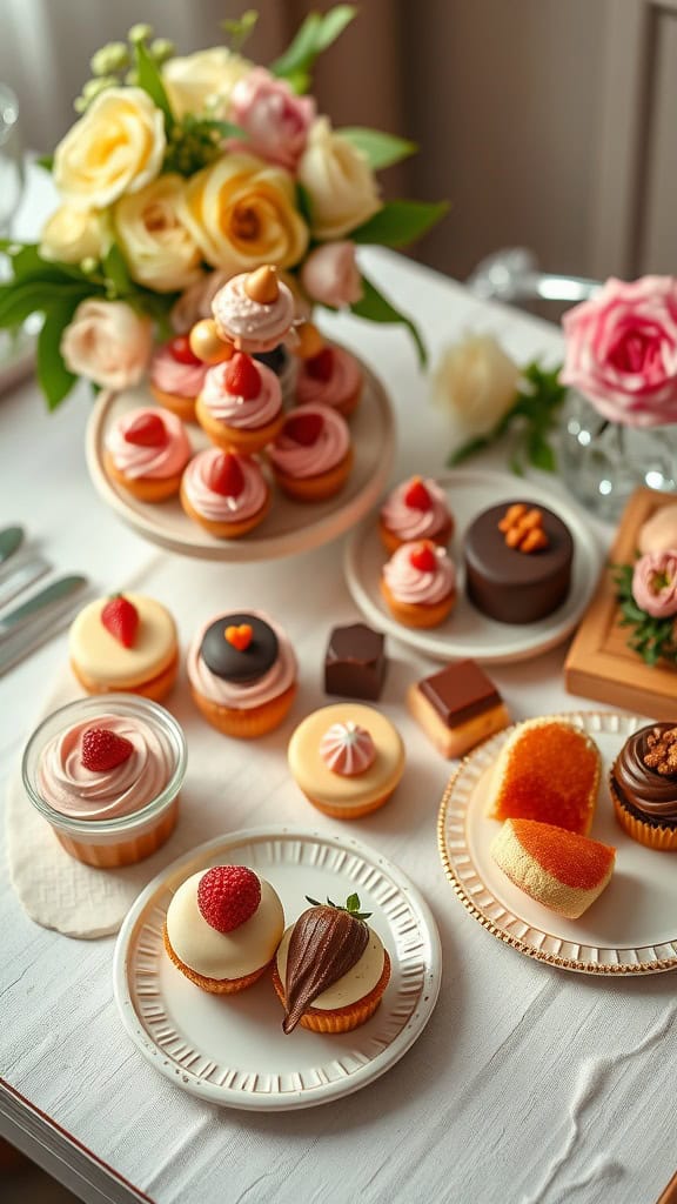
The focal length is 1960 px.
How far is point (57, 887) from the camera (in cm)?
109.6
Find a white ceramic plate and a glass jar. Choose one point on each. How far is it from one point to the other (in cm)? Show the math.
White ceramic plate: pixel (253, 1017), depth ≈ 103.4 cm
Glass jar: pixel (122, 818), depth ≈ 106.0 cm
Offset across the image ≈ 12.5 cm
Depth offset = 106.0 - 103.4 = 2.6 cm
Total distance = sqrt(offset across the image^2 + depth offset^2) = sqrt(12.5^2 + 2.6^2) = 12.8 cm
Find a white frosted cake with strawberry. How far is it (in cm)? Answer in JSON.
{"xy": [223, 929], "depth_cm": 101.7}
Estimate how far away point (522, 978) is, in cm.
105.1
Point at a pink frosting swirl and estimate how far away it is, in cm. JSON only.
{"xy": [106, 783], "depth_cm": 106.7}
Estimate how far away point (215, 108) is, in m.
1.239
